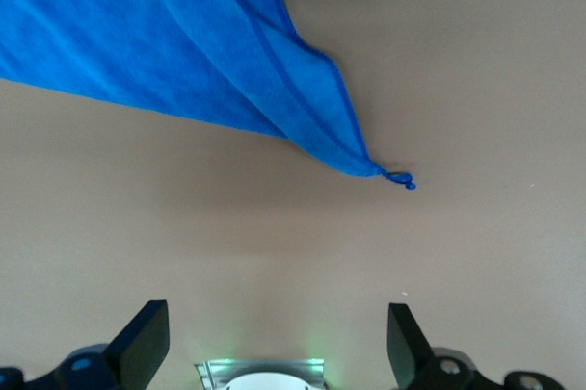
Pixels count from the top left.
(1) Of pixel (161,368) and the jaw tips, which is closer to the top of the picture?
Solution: the jaw tips
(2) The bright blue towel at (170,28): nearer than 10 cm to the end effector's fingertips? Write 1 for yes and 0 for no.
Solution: 0
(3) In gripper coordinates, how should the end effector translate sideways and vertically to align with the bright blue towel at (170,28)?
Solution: left: 8.8 cm, up: 15.4 cm
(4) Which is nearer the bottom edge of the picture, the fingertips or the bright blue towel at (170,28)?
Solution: the fingertips
